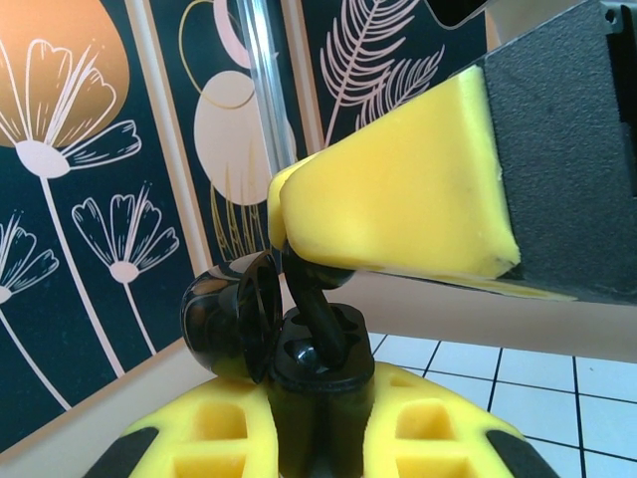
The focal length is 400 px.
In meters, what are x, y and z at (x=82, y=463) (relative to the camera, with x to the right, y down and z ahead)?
(-0.294, 0.279, 0.489)

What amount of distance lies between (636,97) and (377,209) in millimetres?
54

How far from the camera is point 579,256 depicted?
2.53 inches

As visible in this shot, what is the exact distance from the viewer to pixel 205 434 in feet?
0.258

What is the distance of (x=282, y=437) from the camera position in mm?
81

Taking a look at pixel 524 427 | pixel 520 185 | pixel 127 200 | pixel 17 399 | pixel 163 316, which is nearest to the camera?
pixel 520 185

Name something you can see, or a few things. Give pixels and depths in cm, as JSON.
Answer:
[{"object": "charging case", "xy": [323, 368], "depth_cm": 8.2}]

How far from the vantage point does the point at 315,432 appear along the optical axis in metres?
0.078

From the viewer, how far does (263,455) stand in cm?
6.5

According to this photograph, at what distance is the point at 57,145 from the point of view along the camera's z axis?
1.553ft

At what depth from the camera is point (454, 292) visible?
29.02 inches

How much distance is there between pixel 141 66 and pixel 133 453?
2.055 feet

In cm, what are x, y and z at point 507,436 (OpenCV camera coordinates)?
(3.3, 3.4, 6.8)

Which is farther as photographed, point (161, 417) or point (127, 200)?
point (127, 200)

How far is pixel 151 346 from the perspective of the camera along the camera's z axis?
0.579 m

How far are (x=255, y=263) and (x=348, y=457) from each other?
1.77 inches

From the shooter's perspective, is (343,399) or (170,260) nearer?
(343,399)

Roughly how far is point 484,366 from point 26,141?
684 millimetres
